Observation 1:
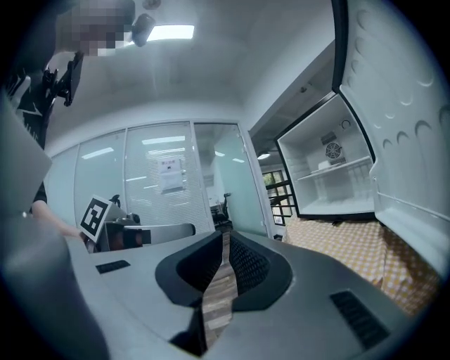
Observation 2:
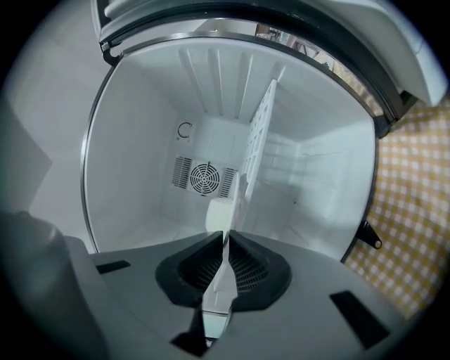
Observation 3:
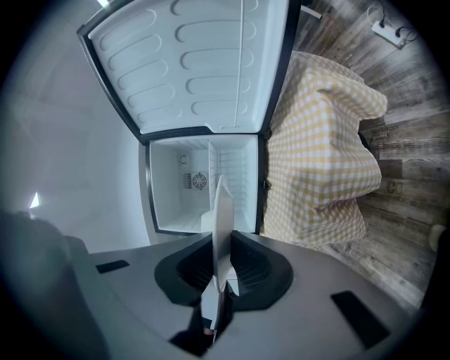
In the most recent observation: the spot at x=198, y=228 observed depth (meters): 0.42
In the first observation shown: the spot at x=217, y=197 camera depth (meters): 2.47
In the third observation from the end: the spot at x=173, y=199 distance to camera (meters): 1.37
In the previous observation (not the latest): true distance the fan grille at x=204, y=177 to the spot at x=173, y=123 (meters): 0.18
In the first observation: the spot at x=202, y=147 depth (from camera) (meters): 2.15
